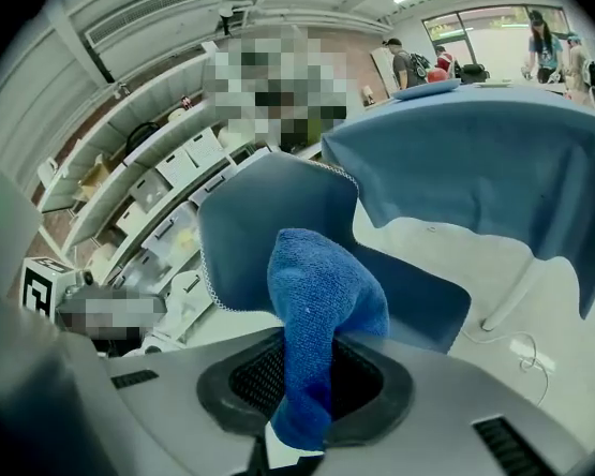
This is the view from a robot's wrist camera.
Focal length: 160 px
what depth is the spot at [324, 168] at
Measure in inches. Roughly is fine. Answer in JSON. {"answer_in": 16}
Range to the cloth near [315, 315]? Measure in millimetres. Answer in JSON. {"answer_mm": 80}
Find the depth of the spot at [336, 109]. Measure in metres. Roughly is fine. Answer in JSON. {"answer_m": 1.52}
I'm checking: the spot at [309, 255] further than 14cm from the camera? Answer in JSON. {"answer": false}
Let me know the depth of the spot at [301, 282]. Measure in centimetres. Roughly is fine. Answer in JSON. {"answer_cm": 9}
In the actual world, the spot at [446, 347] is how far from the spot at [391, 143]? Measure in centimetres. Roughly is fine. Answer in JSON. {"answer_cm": 43}
